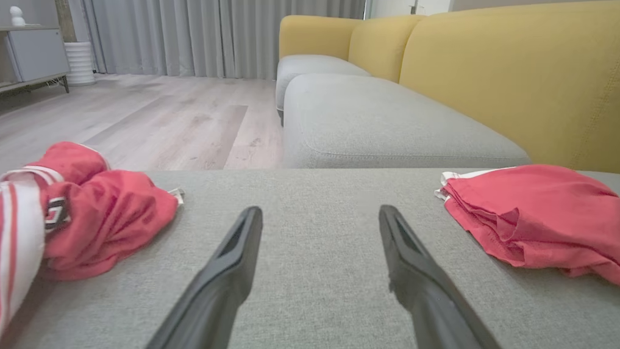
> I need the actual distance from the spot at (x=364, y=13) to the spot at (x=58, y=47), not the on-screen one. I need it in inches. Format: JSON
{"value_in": 112.6}
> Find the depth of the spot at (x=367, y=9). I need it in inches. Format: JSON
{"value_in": 128.2}
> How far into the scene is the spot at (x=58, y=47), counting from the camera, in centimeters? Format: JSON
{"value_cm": 225.7}
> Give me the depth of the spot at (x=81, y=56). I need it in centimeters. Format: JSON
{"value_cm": 262.7}
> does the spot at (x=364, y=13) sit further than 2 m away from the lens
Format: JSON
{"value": true}
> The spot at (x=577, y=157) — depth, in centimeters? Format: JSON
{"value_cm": 63.9}
